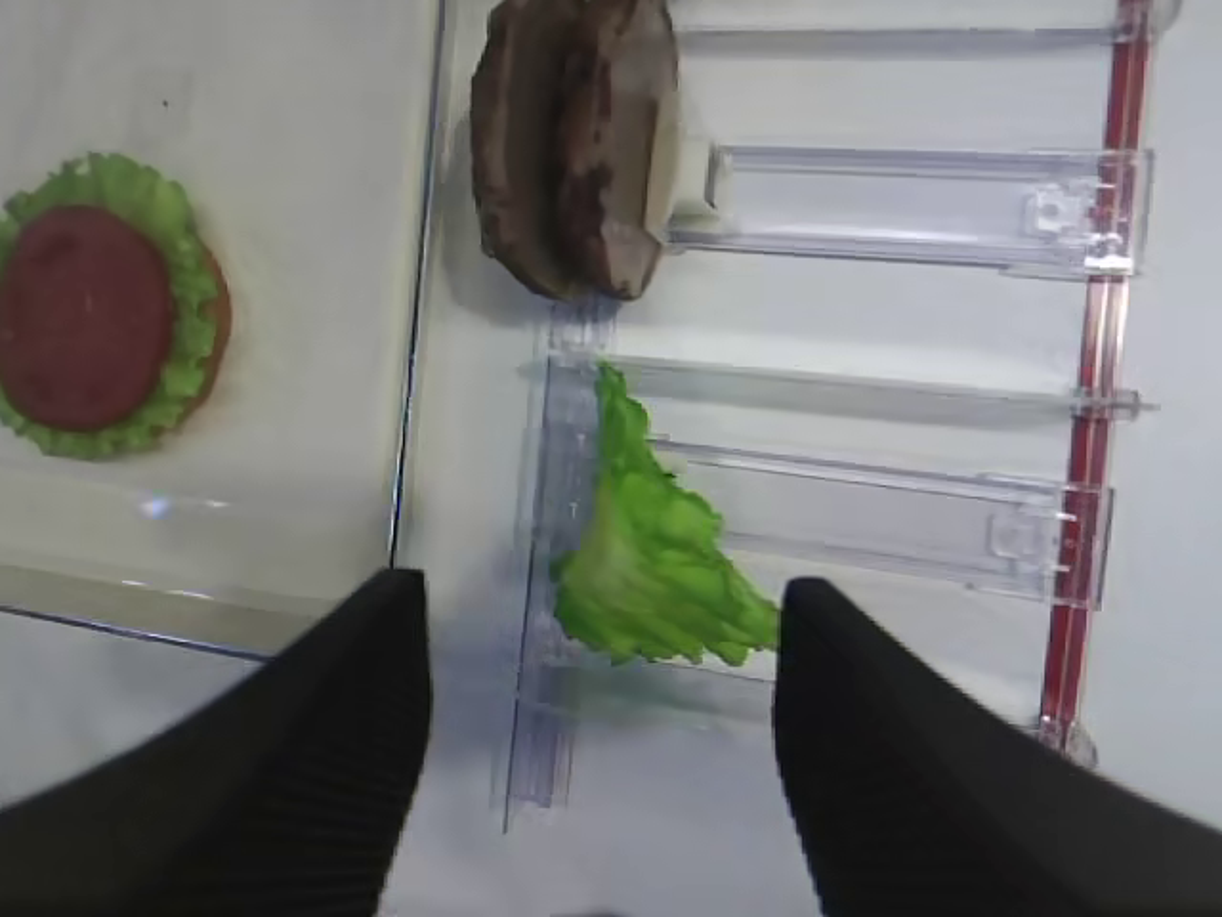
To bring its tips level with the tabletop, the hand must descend 202 mm.
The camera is 321 mm above the tabletop.
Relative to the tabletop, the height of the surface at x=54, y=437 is 24 mm.
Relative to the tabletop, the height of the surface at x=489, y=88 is 91 mm.
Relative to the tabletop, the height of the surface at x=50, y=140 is 0 mm.
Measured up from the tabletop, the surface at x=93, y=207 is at 27 mm.
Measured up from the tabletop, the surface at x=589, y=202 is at 86 mm.
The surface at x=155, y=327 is 30 mm above the tabletop.
